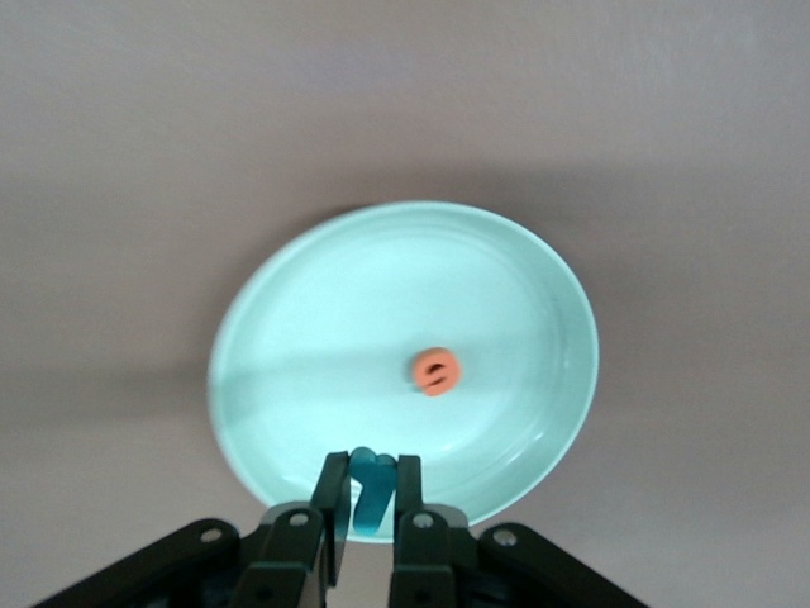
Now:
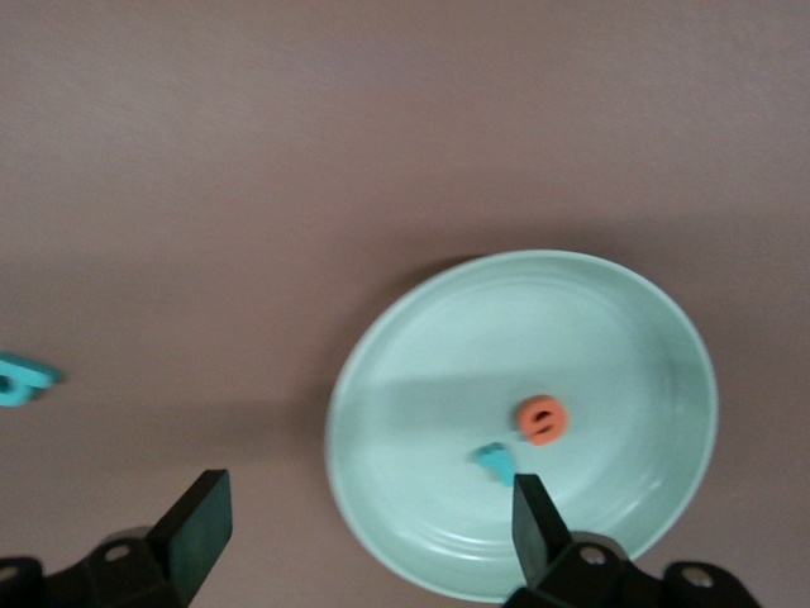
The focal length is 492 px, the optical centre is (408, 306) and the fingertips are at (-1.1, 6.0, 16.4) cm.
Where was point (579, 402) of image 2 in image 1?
[472, 354]
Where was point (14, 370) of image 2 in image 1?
out of view
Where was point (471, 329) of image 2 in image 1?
[364, 282]
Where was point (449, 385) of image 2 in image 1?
[342, 339]
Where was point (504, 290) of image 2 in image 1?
[398, 242]
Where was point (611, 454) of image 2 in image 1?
[502, 404]
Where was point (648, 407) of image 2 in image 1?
[539, 360]
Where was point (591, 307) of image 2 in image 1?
[487, 261]
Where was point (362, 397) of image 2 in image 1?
[246, 357]
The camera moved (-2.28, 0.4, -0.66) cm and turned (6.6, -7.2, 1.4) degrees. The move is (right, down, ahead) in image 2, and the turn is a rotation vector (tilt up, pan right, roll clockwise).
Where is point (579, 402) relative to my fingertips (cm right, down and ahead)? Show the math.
Same point in image 1: (472, 354)
Lens distortion: small
Without the rotation = (472, 354) rotated by (-6.6, 7.2, -1.4) degrees = (540, 412)
Parallax in x = 540 - 579 = -39 px
Pixels from centre = 540 - 408 = 132 px
Depth = (focal length × move right - pixels from centre × move ahead) / parallax = (492 × (-2.28) - 132 × (-0.66)) / (-39) = (-1121.76 - (-87.12)) / (-39) = -1034.64 / (-39) = 26.5 cm
Right of the camera = (x - centre x) × depth / focal length = (579 - 408) × 26.5 / 492 = 9.2 cm
Down from the camera = (y - centre y) × depth / focal length = (402 - 306) × 26.5 / 492 = 5.2 cm
From the fingertips = (right, down, depth) - fingertips = (9.2, 5.2, 26.5) - (-1.1, 6.0, 16.4) = (10.3, -0.8, 10.1) cm
Between the fingers? no
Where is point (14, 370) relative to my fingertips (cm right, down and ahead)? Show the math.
Same point in image 1: out of view, so can't triangulate
Estimated depth ≈ 24.2 cm
Right of the camera ≈ -19.6 cm
Down from the camera ≈ 3.2 cm
From the fingertips = (right, down, depth) - fingertips = (-19.6, 3.2, 24.2) - (-1.1, 6.0, 16.4) = (-18.5, -2.8, 7.8) cm
Between the fingers? no
